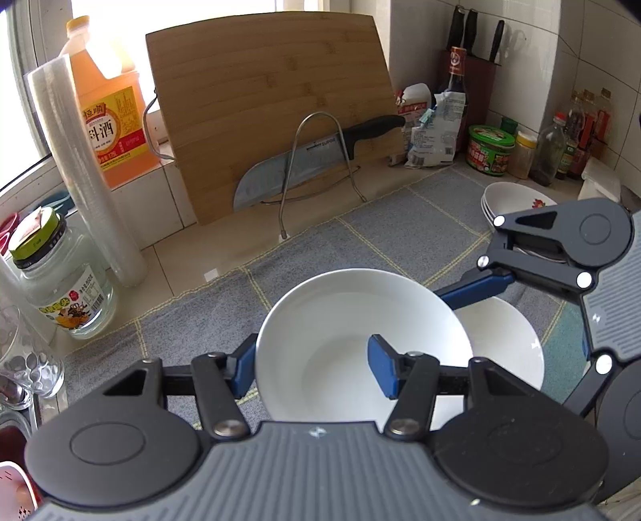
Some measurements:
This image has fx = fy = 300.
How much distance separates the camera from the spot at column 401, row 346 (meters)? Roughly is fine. 0.17 m.
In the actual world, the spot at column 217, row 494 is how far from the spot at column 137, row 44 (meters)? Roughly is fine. 0.45 m.
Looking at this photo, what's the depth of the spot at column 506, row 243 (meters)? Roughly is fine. 0.13 m.
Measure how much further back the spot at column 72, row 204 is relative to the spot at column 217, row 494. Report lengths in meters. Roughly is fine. 0.26 m.
